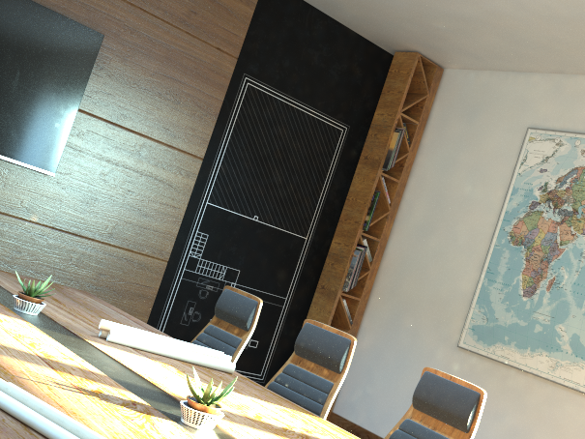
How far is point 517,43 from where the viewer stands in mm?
7093

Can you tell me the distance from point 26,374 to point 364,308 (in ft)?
19.5

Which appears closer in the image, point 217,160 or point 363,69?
point 217,160

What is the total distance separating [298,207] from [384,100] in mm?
1369

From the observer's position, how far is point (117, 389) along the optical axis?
2.92 metres

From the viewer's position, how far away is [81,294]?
526cm

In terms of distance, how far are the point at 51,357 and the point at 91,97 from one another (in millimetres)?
4050

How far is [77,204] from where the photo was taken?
6900 millimetres

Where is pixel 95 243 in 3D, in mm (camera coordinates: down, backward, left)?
(192, -7044, 1588)

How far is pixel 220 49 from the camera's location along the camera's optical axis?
24.4 ft

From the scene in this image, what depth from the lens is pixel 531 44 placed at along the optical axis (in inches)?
276

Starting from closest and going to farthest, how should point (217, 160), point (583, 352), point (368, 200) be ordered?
1. point (583, 352)
2. point (217, 160)
3. point (368, 200)

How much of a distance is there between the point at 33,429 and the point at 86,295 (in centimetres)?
320

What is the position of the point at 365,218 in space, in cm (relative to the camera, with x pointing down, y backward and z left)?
(-1, -824, -71)

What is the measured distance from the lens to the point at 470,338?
7.40 m

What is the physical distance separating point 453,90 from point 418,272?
6.08 feet

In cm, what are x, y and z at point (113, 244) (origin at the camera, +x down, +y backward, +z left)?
(20, -714, 146)

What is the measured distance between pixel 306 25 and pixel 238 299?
12.2 ft

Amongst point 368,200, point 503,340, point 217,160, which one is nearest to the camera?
point 503,340

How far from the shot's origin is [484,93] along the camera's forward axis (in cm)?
810

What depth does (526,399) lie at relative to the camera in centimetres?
683

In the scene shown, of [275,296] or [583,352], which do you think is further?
[275,296]

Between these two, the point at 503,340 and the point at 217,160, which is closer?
the point at 503,340
